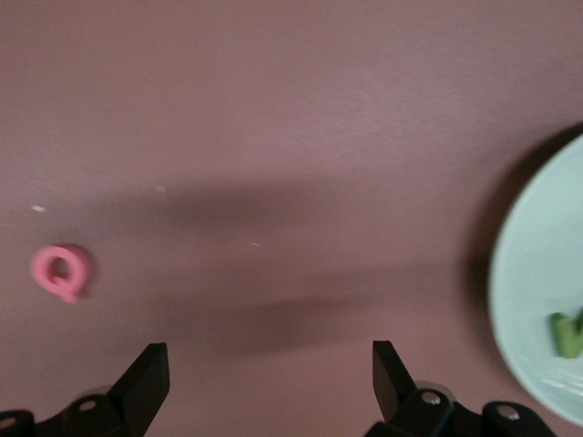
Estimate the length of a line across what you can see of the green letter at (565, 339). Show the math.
Physical size ≈ 2.7 cm
Edges: (565, 314), (565, 358)
Apparent size = 358 - 314 = 44 px
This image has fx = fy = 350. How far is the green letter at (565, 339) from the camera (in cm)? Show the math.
Distance = focal length * physical size / apparent size = 350 * 2.7 / 44 = 21.5 cm
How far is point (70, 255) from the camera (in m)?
0.23
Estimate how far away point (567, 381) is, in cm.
22.1
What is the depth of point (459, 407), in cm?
10.6
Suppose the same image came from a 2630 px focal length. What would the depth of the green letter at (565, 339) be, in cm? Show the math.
Distance = focal length * physical size / apparent size = 2630 * 2.7 / 44 = 161.4 cm
